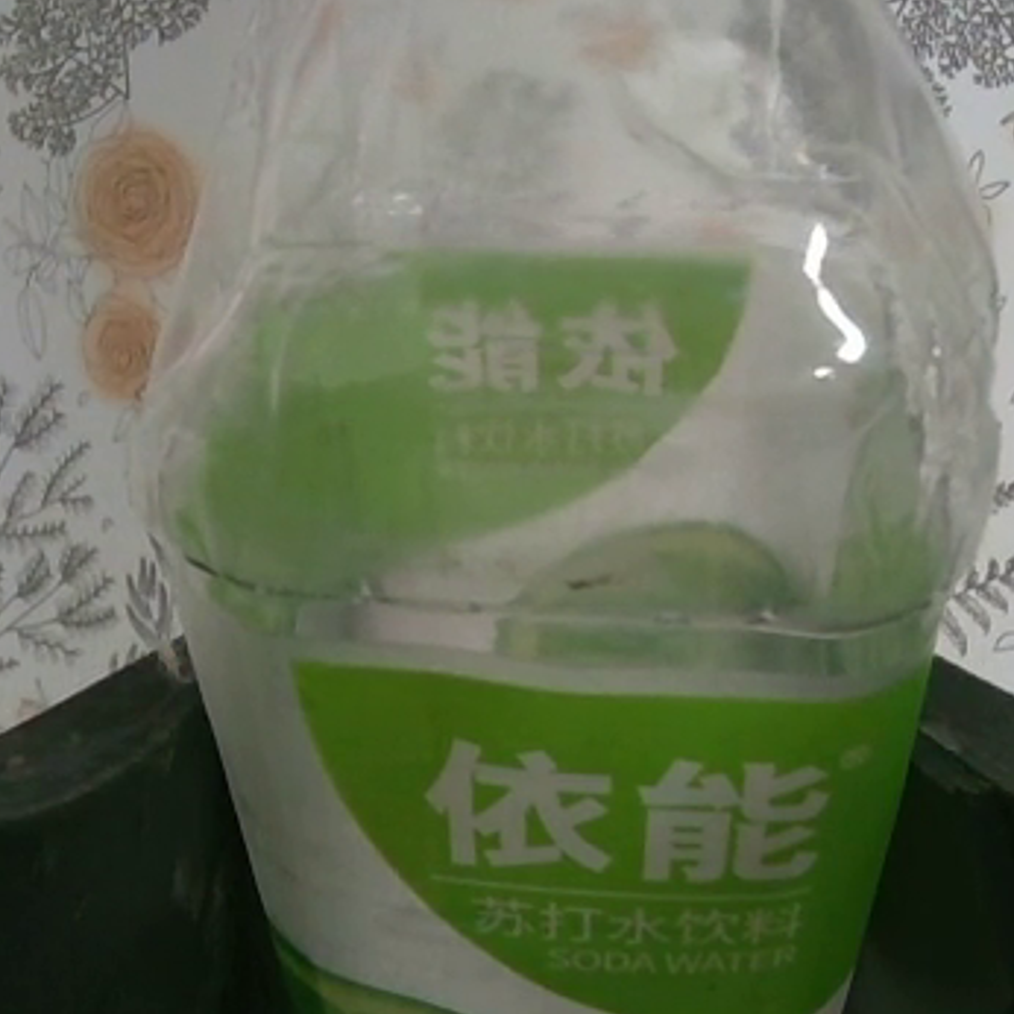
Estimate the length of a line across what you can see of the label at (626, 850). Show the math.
Actual size ~ 3.6 cm
Endpoints: (380, 848), (884, 853)
Apparent size = sqrt((884 - 380)**2 + (853 - 848)**2) = 504 px
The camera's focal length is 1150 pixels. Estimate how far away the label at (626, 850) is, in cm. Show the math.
Distance = focal length * actual size / apparent size = 1150 * 3.6 / 504 = 8.2 cm
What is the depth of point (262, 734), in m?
0.08
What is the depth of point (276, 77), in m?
0.33
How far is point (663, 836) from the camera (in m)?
0.07
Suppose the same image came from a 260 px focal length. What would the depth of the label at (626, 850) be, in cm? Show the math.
Distance = focal length * actual size / apparent size = 260 * 3.6 / 504 = 1.9 cm
